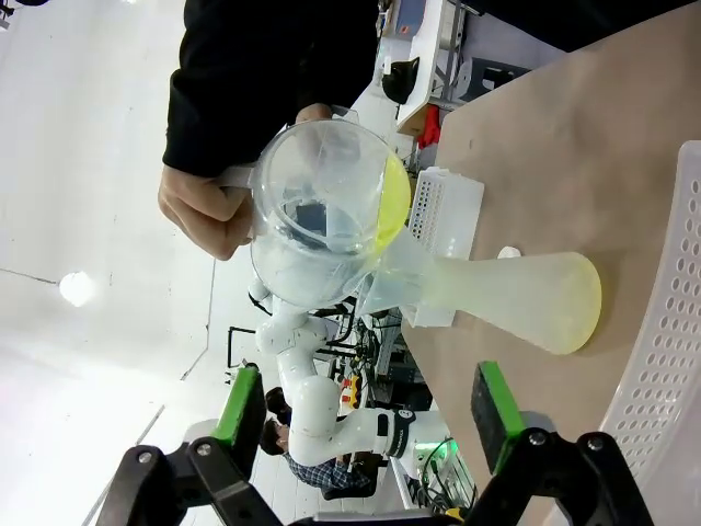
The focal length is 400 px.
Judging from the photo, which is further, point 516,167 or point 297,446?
point 297,446

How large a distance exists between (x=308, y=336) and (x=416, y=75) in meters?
1.05

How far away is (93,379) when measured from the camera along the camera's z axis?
12.074ft

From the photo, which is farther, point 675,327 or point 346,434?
point 346,434

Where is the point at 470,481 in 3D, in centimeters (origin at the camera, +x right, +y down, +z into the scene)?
(26.0, 46.5, 76.2)

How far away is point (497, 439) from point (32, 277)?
19.871 feet

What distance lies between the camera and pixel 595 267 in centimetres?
34.6

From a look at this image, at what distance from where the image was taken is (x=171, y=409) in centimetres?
371.6

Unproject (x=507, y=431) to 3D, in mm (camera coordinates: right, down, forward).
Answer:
(42, 44, 96)

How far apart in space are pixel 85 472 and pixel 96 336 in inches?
92.32

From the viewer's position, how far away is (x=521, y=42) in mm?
2117

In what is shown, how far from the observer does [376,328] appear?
212.4 cm

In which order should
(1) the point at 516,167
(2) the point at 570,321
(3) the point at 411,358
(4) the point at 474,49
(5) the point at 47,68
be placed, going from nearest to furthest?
(2) the point at 570,321 < (1) the point at 516,167 < (3) the point at 411,358 < (4) the point at 474,49 < (5) the point at 47,68

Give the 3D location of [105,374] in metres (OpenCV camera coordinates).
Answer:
(-2.814, 1.192, 3.830)

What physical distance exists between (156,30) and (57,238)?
2905mm

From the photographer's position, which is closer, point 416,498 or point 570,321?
point 570,321

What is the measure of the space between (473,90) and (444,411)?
2026 mm

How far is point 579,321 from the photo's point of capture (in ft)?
1.06

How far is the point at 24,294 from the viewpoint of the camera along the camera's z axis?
13.937 feet

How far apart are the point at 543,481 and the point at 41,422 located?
14.158 feet

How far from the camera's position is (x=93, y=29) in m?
3.45

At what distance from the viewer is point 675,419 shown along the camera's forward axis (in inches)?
7.95

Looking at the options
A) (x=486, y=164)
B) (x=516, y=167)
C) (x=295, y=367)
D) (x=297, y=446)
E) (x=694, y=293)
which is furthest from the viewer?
(x=295, y=367)
